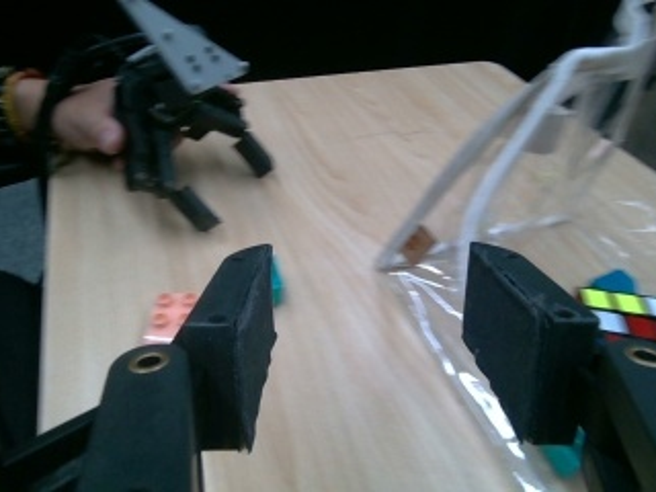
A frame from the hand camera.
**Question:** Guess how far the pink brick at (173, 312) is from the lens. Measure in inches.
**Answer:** Approximately 11.1 in.

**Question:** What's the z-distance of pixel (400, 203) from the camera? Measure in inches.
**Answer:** Approximately 16.1 in.

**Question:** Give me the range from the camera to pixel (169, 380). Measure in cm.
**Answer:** Approximately 6.2 cm.

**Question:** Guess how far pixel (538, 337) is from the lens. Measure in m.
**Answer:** Approximately 0.071 m.

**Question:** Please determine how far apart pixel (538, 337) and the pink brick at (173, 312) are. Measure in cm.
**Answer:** Approximately 25.0 cm.

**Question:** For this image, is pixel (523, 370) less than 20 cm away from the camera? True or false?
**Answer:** True.

